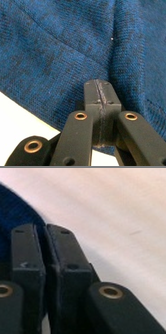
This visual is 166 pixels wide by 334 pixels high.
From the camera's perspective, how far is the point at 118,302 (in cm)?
7.1

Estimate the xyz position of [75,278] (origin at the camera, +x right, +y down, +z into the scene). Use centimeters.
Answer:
(-0.2, 0.7, 7.8)

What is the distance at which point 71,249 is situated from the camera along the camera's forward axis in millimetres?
88

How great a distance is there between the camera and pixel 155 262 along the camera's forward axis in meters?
0.15

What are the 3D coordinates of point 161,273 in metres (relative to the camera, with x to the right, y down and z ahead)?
(0.036, 0.010, 0.147)

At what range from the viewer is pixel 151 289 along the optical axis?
143 mm

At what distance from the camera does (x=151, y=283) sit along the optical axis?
144mm

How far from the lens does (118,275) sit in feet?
0.46

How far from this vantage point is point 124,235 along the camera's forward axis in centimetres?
14.9

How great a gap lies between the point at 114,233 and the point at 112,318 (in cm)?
8.7

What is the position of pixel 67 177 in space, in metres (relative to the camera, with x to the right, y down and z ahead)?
(-0.009, -0.041, 0.154)

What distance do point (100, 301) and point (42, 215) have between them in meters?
0.08

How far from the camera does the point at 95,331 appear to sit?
0.07m

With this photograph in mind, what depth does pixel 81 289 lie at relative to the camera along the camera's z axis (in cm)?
7.9

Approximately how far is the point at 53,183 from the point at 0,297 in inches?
3.85

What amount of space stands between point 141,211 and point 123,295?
0.297ft

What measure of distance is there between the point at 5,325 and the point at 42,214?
0.303 ft
